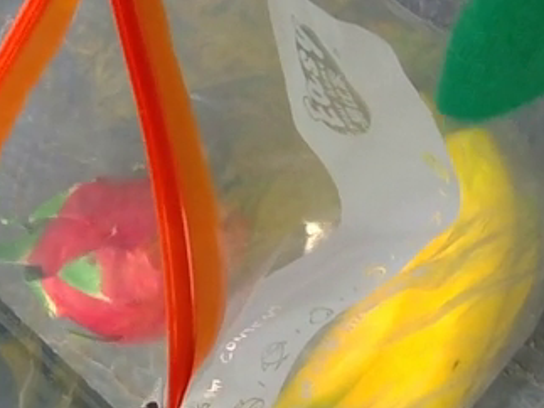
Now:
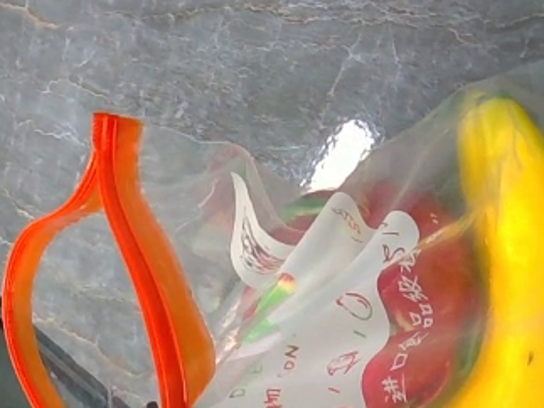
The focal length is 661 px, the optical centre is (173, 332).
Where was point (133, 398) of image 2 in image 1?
out of view
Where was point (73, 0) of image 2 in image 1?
[107, 27]
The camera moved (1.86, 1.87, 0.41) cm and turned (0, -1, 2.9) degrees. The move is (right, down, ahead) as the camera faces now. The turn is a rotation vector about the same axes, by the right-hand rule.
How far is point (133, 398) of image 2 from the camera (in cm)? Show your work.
Match in image 1: out of view, so can't triangulate
Depth by eye ≈ 43.1 cm
